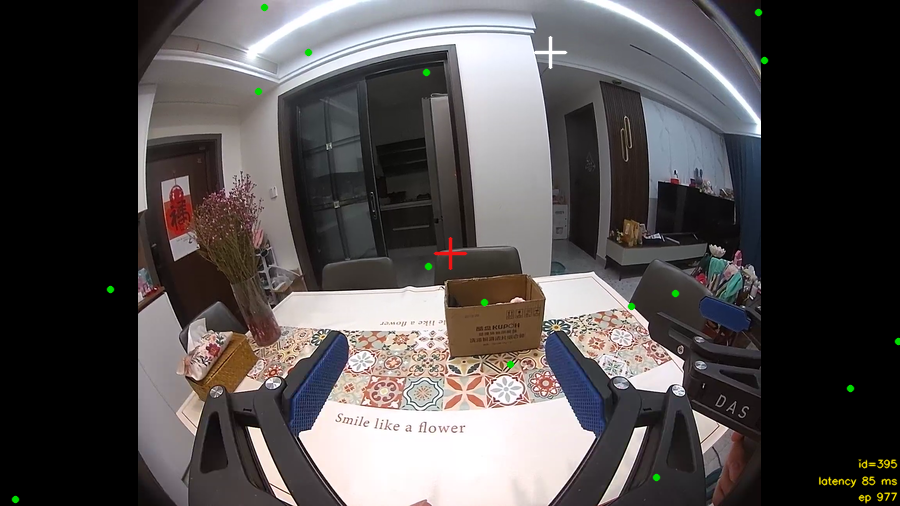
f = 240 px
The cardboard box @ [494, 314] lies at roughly 52 cm from the camera.
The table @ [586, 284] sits 83 cm from the camera.
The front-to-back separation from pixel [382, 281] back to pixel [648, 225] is 122 cm.
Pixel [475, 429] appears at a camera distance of 37 cm.
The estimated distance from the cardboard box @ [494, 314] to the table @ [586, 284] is 54 cm.
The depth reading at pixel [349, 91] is 144 cm.
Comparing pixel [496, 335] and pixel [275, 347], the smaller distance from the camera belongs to pixel [496, 335].
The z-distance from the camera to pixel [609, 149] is 201 cm.
